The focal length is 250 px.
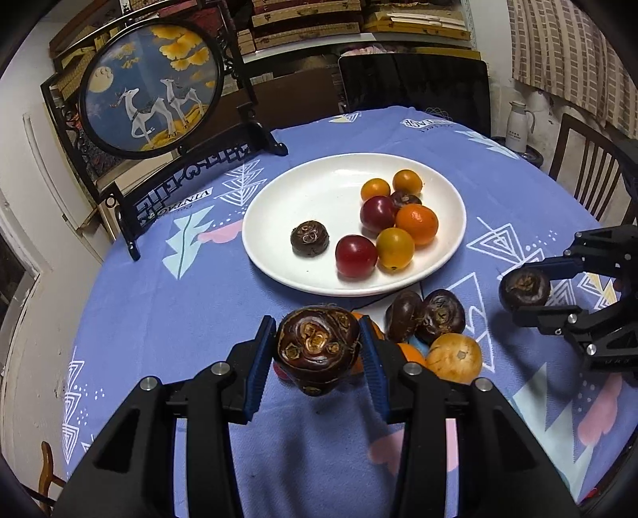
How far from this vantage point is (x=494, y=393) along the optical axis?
5.6 centimetres

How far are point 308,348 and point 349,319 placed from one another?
0.077 feet

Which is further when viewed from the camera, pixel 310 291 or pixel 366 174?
pixel 366 174

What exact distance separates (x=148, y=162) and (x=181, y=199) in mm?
855

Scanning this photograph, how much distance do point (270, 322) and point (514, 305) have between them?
6.41 inches

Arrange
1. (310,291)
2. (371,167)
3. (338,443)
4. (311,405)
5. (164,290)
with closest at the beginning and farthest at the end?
(338,443)
(311,405)
(310,291)
(164,290)
(371,167)

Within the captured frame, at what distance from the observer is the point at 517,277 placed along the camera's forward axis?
0.452 ft

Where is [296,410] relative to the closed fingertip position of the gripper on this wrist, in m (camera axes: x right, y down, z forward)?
(-0.015, 0.077, 0.031)

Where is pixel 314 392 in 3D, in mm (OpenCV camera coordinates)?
(0, 62, 104)

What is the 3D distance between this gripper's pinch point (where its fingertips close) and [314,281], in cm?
10.0

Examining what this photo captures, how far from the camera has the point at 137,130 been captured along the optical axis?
12.58 inches

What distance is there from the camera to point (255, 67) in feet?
2.993

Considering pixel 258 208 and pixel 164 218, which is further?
pixel 164 218

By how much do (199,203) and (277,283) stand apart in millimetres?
292

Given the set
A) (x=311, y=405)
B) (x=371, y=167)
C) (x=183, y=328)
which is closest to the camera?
(x=311, y=405)

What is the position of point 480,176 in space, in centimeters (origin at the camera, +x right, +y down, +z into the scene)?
(26.0, -13.5, 30.5)

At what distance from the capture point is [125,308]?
275mm

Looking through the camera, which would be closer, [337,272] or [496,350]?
[496,350]

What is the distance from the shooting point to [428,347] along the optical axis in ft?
0.566

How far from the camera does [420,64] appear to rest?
873mm

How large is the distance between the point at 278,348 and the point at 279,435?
101mm

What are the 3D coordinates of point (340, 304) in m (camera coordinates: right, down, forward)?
(0.022, 0.039, 0.220)

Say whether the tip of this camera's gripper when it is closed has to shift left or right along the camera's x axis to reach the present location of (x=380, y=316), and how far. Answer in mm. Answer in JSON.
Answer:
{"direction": "right", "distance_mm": 56}

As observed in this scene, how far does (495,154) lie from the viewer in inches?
13.23

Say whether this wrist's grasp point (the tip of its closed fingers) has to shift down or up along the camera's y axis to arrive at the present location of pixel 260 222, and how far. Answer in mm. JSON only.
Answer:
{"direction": "up", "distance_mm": 83}

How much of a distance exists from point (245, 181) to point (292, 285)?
324 millimetres

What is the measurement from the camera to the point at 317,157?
450 millimetres
